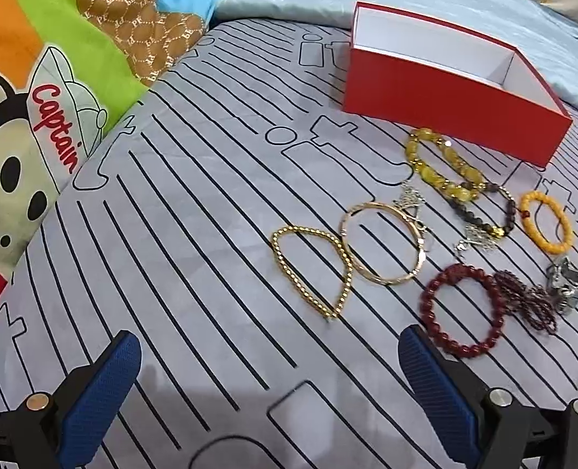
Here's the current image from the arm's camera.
Operator: Could you estimate how far the spot at column 339, row 152 is from the camera in cm? Round it. Don't use digits.
Robot: twenty-six centimetres
Operator: Compared with the spot at column 198, row 296, is the spot at column 454, row 120 farther from the camera?
Robot: yes
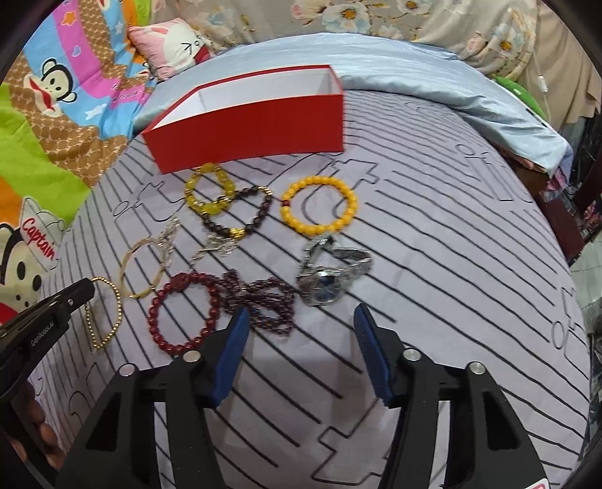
Operator: Could you estimate how far the spot at column 315, row 79 is from the camera in cm? Round it. Don't use digits.
Robot: thirty centimetres
Operator: Compared with the spot at column 268, row 424, is the spot at column 119, row 215 farther from the camera?
Robot: yes
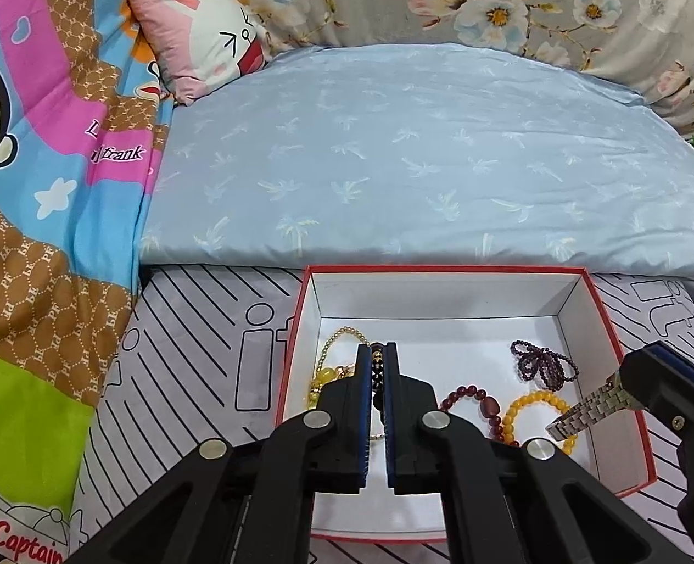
Operator: Could you estimate how far the spot at column 318, row 31 is from the camera in cm? Round it. Don't use digits.
Robot: seventy-seven centimetres
Operator: Compared with the spot at column 336, row 450, is the spot at column 623, row 206 farther from the camera?
Robot: yes
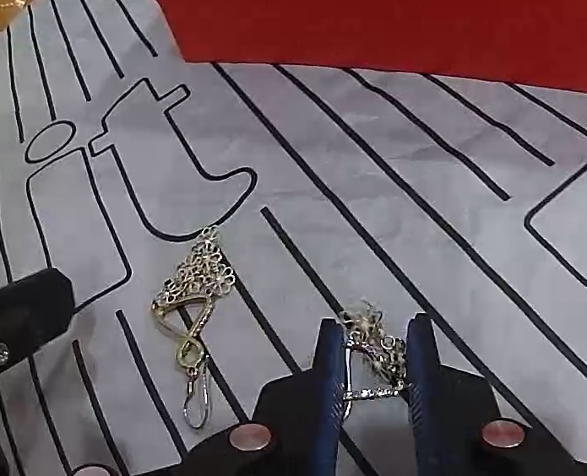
Operator: Could you estimate how far the spot at column 362, row 244 is from the camera in cm? Round it. Don't use digits.
Robot: fourteen centimetres
Operator: Compared with the spot at column 247, row 412, is the spot at column 170, row 229 farther from the camera?
Robot: yes
